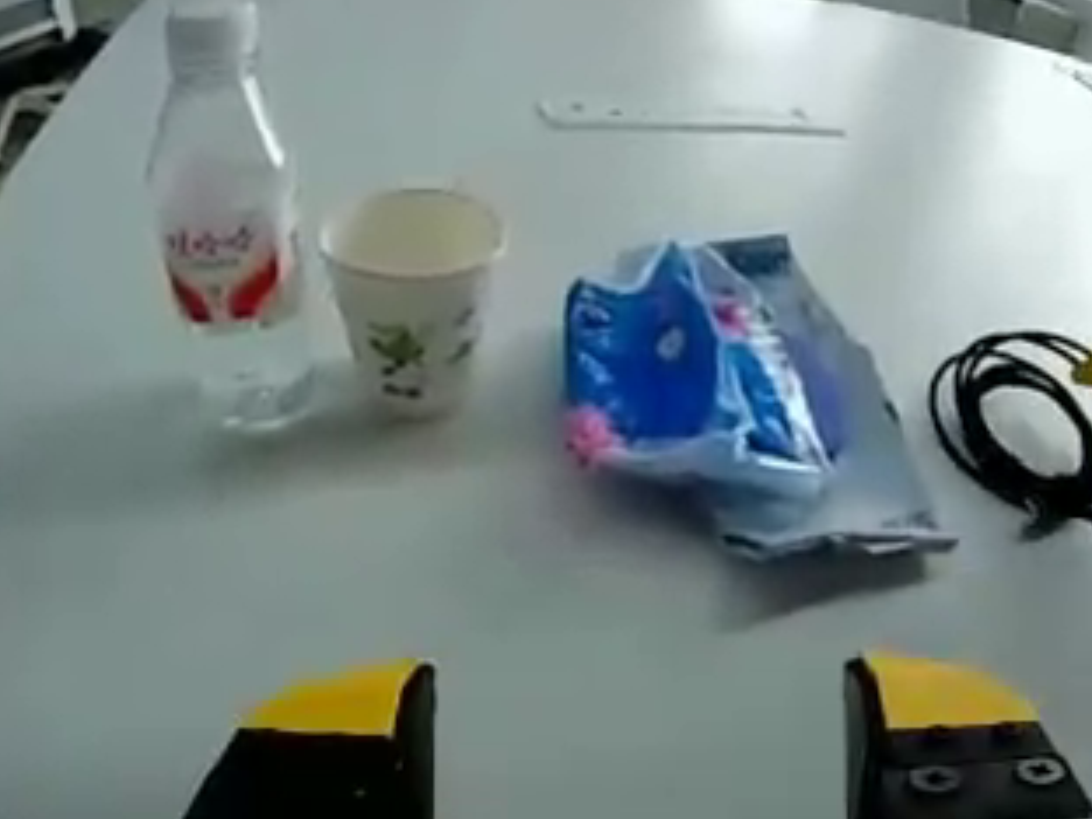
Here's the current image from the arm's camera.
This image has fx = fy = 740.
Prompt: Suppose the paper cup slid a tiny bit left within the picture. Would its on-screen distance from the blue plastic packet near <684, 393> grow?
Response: Yes

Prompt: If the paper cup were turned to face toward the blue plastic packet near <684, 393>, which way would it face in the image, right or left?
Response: Right

